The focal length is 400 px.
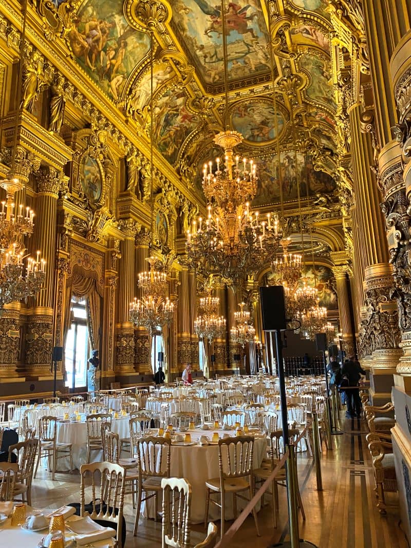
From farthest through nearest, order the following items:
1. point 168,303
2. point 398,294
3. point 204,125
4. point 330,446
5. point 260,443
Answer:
point 204,125 > point 168,303 > point 330,446 > point 260,443 > point 398,294

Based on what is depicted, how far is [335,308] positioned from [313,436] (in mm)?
28732

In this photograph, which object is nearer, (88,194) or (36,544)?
(36,544)

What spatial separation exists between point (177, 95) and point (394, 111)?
49.9ft

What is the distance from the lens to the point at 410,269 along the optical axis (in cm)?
236

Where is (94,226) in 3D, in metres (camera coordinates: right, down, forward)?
(-3.77, -1.62, 13.58)

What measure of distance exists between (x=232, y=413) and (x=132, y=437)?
234 centimetres

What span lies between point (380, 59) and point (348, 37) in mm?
3570

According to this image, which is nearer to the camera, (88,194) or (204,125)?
(88,194)

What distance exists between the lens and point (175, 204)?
20.2m

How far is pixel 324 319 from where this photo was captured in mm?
17578

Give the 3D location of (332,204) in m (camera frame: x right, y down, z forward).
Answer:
(7.35, -4.06, 23.27)

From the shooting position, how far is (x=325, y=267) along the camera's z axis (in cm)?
3288

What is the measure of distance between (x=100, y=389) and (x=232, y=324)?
13.7 m

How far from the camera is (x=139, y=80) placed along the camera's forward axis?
49.3ft

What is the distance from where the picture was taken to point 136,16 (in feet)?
42.3

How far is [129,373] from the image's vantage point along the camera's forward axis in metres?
14.5

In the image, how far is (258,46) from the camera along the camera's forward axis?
48.6 feet

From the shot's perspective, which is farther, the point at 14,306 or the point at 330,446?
the point at 14,306

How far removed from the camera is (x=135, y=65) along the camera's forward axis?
1467 centimetres

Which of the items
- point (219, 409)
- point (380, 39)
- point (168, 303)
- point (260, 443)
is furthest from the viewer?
point (168, 303)

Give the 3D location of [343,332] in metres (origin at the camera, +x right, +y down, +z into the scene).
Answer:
(7.74, 3.27, 22.41)

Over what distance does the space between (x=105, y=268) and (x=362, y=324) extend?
382 inches
